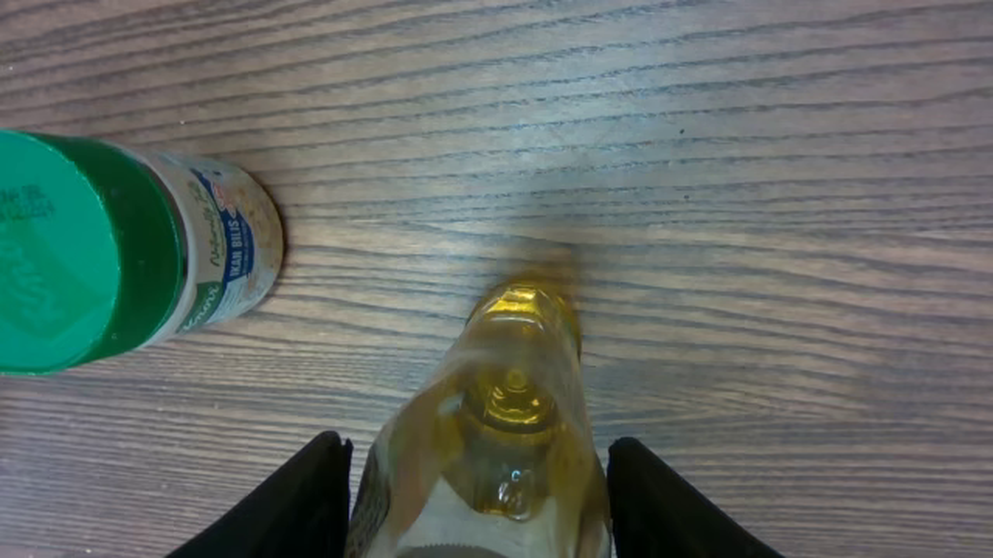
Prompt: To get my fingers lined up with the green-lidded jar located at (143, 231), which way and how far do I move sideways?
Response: left: 3.7 inches

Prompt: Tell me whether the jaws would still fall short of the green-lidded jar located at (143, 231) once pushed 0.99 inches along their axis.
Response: yes

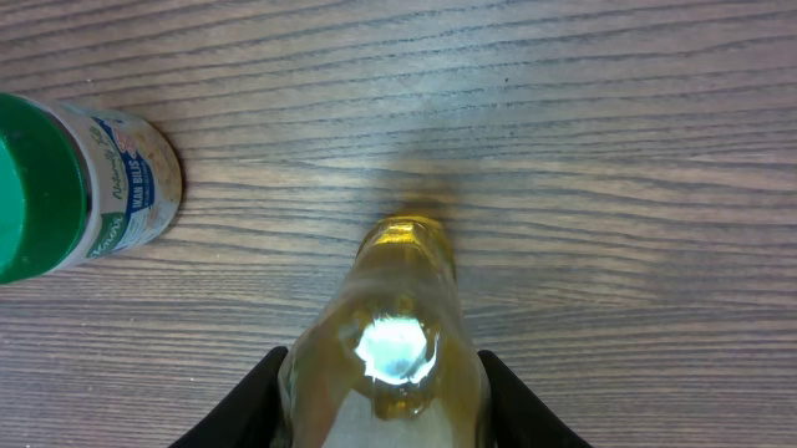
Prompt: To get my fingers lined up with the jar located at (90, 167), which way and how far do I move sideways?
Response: left: 4.2 inches

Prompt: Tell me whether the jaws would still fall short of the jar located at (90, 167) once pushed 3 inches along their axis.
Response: no

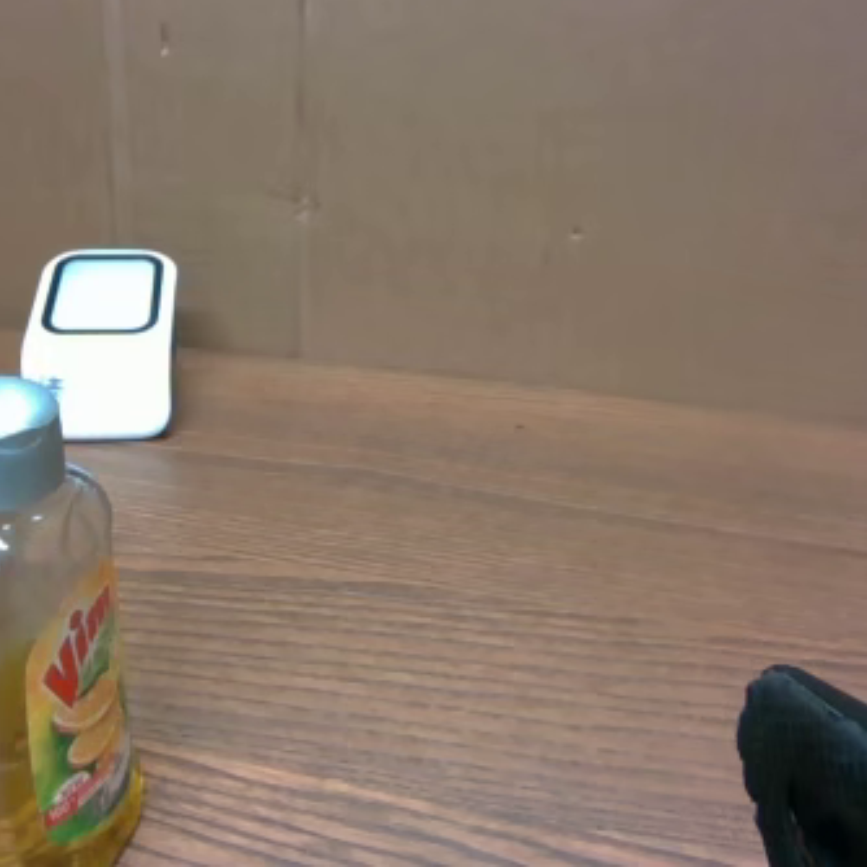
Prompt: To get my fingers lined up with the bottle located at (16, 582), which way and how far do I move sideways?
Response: left: 3.3 inches

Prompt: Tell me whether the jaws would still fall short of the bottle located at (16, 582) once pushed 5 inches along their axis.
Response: no

